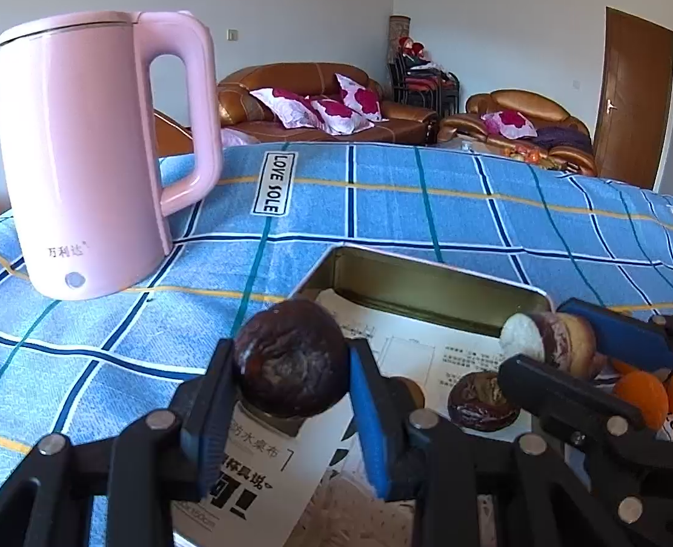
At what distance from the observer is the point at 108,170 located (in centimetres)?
22.0

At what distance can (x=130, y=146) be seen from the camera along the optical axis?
0.754 ft

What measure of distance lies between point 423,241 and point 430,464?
280 mm

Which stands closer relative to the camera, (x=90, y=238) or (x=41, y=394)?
(x=41, y=394)

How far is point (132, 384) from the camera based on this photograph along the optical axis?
0.179m

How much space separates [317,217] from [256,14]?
110.22 inches

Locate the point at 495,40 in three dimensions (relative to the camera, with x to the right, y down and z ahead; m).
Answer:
(1.860, -2.533, 3.262)

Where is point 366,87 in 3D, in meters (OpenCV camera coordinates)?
(0.306, -1.679, 3.069)

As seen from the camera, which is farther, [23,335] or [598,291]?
[598,291]

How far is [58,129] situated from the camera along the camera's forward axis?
0.183 meters

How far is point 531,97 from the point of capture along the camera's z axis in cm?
313.2

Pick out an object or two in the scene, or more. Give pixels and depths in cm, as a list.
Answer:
- open tin box [424, 275]: 23.6 cm
- blue checked tablecloth [424, 205]: 36.2 cm
- dark round fruit [289, 358]: 10.5 cm
- pink kettle [91, 157]: 20.6 cm

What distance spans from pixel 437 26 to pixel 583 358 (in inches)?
181.98

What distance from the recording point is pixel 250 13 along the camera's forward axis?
224.9 centimetres

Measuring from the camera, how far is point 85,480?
5.7cm

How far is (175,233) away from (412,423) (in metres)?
0.314

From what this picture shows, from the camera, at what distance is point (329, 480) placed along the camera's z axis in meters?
0.152

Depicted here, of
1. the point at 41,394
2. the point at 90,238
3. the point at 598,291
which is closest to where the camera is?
the point at 41,394
